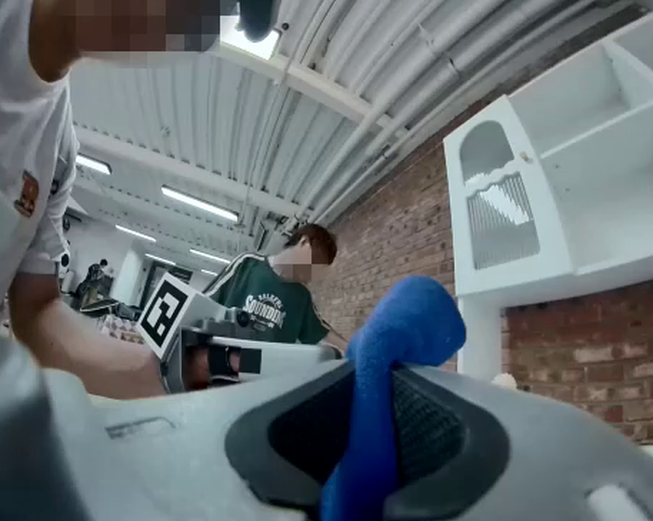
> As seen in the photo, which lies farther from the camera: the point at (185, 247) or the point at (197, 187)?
the point at (185, 247)
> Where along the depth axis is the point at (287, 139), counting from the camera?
7.5 ft
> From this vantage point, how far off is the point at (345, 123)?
6.2 ft
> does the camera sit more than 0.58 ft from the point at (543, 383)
yes
